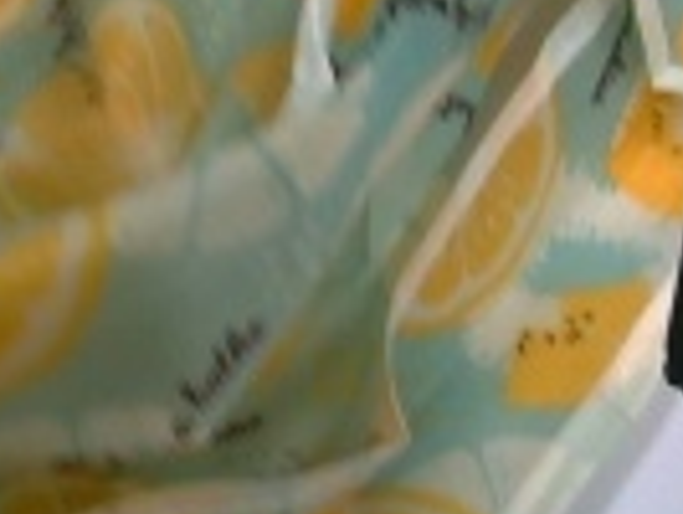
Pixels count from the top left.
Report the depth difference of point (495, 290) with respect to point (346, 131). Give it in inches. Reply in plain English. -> The depth of point (495, 290) exceeds that of point (346, 131) by 2.6 inches.
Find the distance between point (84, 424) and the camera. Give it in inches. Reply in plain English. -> The estimated depth of point (84, 424) from the camera is 5.1 inches.
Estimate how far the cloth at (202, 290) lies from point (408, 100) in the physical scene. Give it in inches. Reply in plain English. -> The segment joining point (408, 100) and the cloth at (202, 290) has a length of 1.4 inches.
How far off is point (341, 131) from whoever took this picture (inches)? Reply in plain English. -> The photo places point (341, 131) at a depth of 5.1 inches.
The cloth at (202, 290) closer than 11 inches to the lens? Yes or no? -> yes
